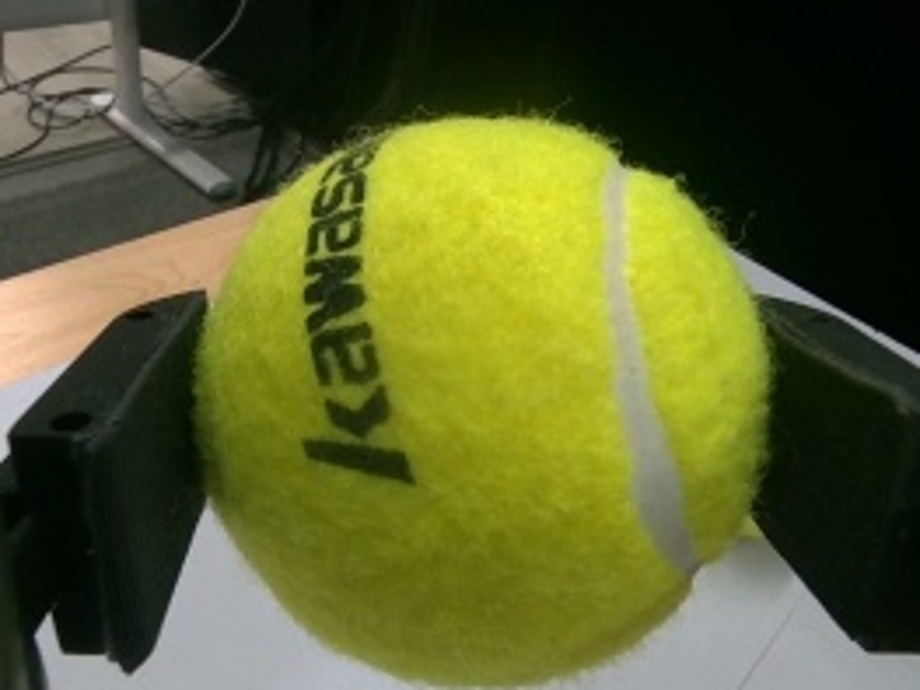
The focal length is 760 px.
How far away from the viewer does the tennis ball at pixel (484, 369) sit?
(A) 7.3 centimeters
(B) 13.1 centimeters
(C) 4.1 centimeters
(A) 7.3 centimeters

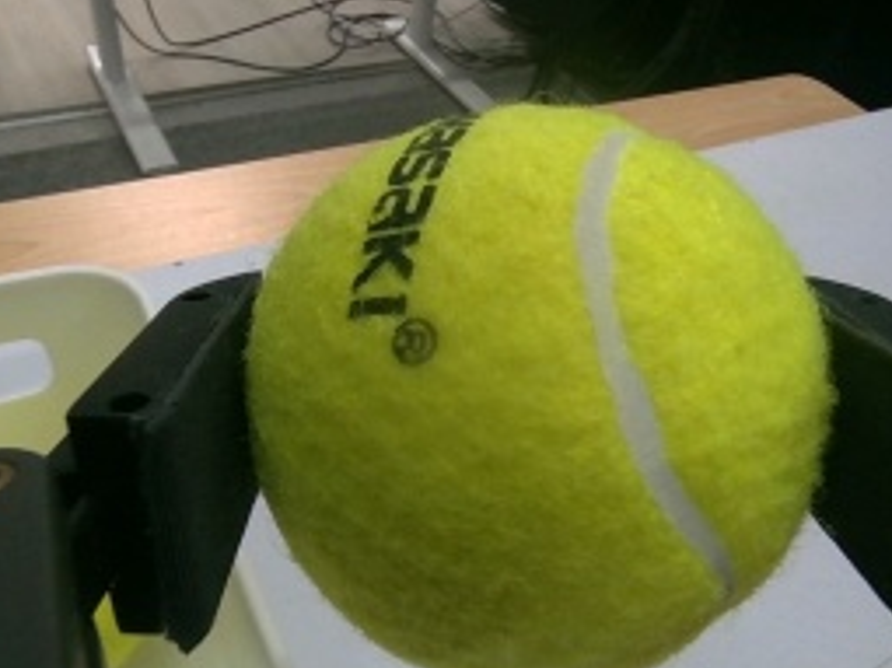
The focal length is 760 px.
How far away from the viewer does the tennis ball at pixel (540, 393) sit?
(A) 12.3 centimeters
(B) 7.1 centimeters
(B) 7.1 centimeters

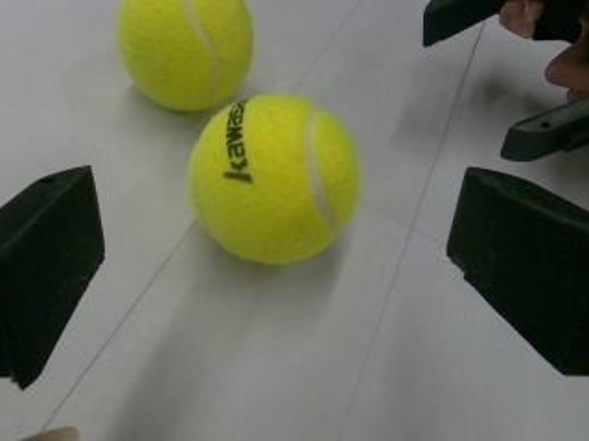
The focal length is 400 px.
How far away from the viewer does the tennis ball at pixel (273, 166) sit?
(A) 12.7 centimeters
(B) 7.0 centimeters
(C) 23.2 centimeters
(A) 12.7 centimeters

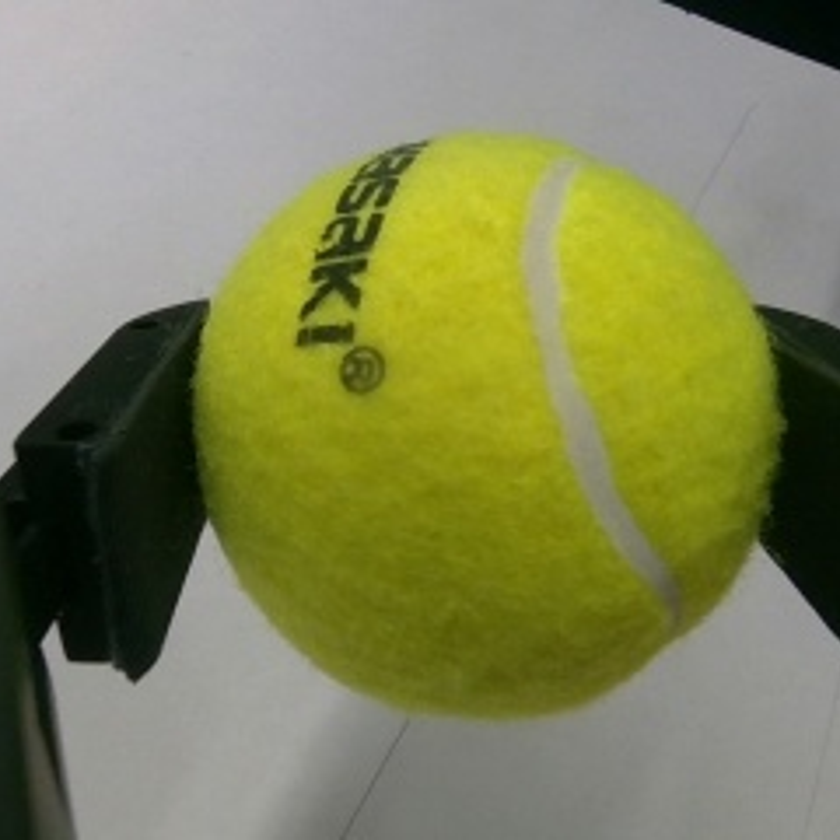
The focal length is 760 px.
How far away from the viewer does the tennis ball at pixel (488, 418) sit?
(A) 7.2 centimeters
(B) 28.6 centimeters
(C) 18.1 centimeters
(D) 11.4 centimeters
(A) 7.2 centimeters

